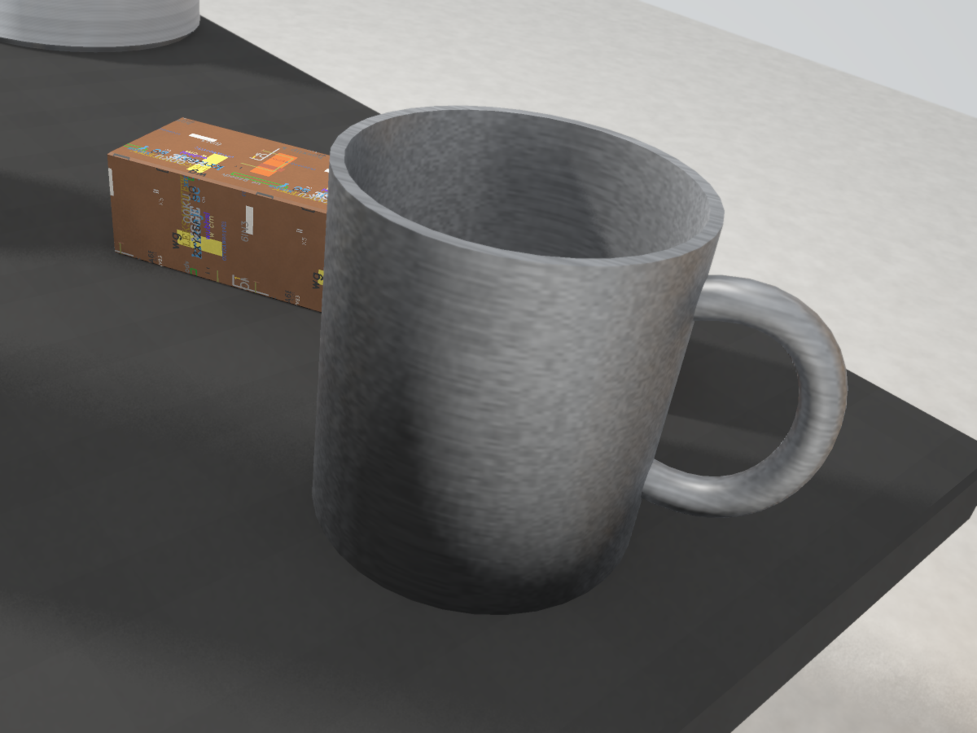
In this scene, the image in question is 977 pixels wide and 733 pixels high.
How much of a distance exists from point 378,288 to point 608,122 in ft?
11.03

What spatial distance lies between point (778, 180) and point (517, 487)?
316.2 centimetres

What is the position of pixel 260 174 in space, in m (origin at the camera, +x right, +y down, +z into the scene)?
(-0.075, -0.063, 0.316)

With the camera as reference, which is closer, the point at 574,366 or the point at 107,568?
the point at 574,366

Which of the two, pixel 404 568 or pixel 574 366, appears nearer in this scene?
pixel 574 366

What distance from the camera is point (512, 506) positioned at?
0.20 metres

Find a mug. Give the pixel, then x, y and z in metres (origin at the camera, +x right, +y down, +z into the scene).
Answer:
[526, 357], at (0.007, -0.002, 0.181)

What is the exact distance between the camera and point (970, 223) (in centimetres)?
306.1

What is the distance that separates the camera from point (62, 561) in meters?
0.21

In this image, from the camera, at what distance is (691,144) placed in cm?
333.2

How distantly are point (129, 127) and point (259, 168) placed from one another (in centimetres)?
14.5

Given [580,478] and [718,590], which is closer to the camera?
[580,478]

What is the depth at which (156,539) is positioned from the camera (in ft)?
0.74

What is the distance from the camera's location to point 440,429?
193 millimetres

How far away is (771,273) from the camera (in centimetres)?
253.6

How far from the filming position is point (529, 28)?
4.39 meters

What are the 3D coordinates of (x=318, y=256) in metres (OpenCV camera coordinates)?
(-0.054, -0.035, 0.308)

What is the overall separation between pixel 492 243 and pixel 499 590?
9.3 cm
